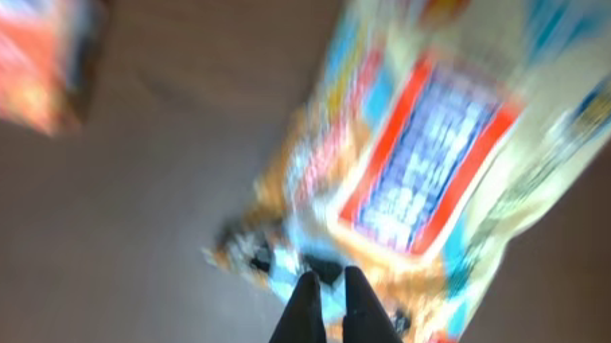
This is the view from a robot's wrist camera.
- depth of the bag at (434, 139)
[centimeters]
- About 19 cm from the camera.
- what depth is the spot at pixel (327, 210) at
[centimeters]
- Estimated at 21 cm.
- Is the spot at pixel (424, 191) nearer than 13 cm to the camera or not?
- No
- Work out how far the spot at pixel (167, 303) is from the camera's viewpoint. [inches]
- 10 in or so.
